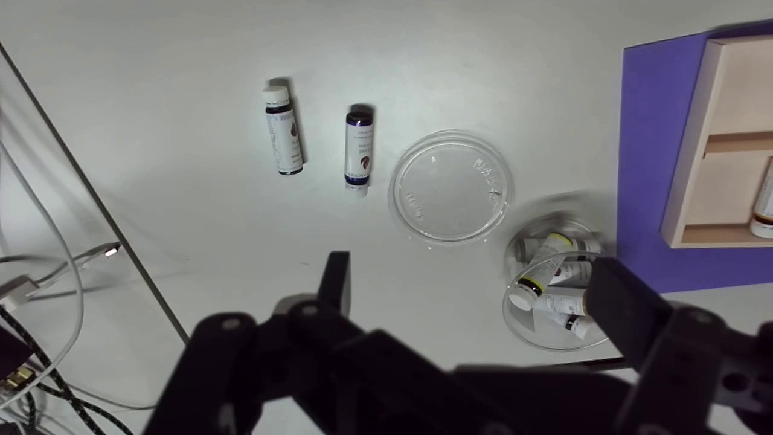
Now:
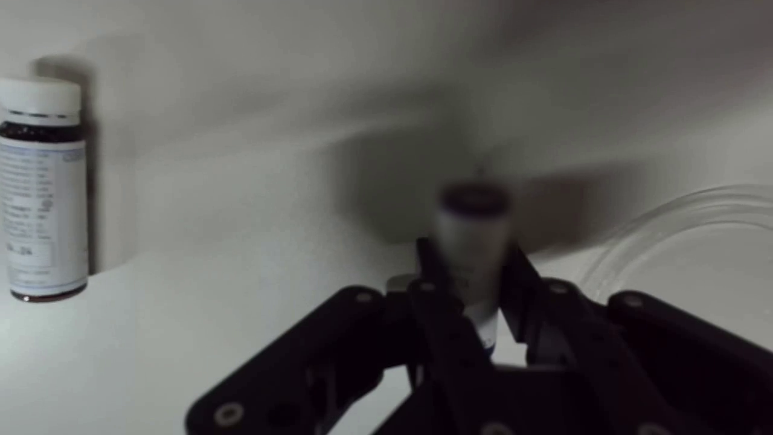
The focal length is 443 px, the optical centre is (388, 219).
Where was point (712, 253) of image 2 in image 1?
[450, 159]
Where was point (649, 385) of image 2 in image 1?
on the gripper
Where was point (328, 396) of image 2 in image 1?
on the gripper
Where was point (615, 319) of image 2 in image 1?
on the gripper
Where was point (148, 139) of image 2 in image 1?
[213, 89]
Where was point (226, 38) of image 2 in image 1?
[245, 52]
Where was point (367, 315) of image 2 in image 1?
on the gripper
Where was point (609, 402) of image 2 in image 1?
on the gripper
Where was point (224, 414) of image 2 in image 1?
on the gripper
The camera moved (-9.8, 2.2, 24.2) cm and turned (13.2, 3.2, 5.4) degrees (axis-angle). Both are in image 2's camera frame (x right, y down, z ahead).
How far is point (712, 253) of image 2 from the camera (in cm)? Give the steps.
In image 1: (450, 159)
Lens distortion: small
Corrected for the turn = (450, 159) rotated by (-13.2, -3.2, -5.4) degrees = (424, 257)
Shift in x = 424 - 712 = -288 px
Pixels from centre = 424 - 388 = 36 px
Depth = (focal length * move right - pixels from centre * move ahead) / shift = (443 * (-9.8) - 36 * 24.2) / (-288) = (-4341.4 - 871.2) / (-288) = -5212.6 / (-288) = 18.1 cm
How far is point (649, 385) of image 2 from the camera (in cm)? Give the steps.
In image 1: it moves with the camera, so can't triangulate
Depth: about 8.2 cm
